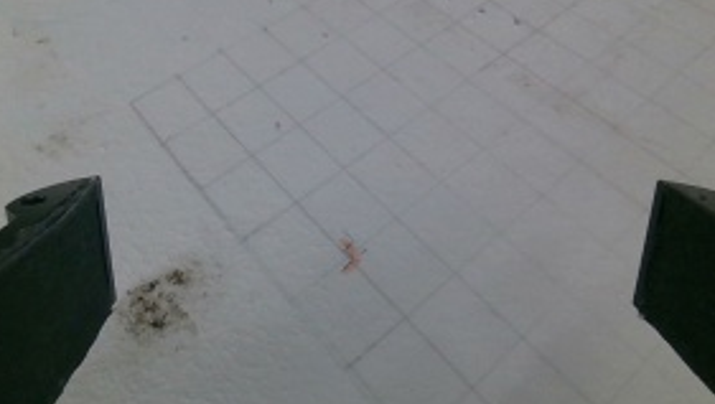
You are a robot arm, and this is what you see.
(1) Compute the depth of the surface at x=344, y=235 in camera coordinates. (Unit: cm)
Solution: 16.5 cm.
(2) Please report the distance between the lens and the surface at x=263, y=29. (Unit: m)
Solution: 0.213 m.
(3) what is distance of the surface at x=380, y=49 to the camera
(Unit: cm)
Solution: 20.8 cm.
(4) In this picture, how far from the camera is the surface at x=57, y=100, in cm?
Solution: 19.0 cm.
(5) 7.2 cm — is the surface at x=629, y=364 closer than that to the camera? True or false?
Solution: False.
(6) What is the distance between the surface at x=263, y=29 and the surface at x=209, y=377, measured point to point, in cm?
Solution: 13.4 cm.
